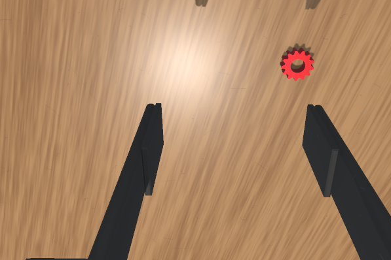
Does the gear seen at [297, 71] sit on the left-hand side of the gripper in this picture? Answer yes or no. no
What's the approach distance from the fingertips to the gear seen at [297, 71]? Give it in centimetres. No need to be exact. approximately 10 cm
